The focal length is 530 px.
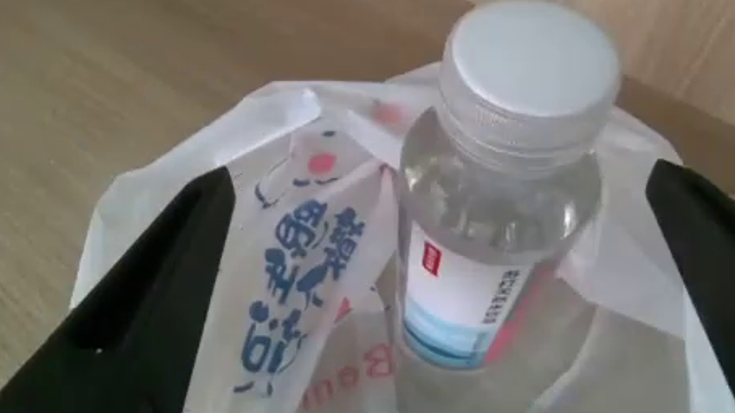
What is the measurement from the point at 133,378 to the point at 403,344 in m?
0.204

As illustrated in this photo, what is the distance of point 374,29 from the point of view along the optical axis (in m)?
0.404

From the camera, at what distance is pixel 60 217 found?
32.6cm

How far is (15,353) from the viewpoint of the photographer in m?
0.282

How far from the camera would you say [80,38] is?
411mm

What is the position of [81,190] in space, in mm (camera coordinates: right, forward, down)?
(-176, 336, -10)

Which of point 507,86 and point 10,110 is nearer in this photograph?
point 507,86

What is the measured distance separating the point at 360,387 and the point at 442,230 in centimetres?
14.5

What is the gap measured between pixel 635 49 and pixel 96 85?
376 mm

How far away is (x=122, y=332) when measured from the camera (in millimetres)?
83

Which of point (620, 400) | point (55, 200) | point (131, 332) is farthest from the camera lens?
point (55, 200)

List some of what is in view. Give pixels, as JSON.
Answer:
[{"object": "shopping bag", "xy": [285, 292]}, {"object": "water bottle", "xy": [504, 227]}]

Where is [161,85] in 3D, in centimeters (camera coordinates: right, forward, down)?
(-14.5, 38.2, -8.6)

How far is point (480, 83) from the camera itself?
10.6 centimetres

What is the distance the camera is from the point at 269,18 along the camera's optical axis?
16.43 inches

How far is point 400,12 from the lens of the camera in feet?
1.358

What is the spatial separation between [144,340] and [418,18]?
1.235 feet

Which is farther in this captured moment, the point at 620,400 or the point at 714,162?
the point at 714,162
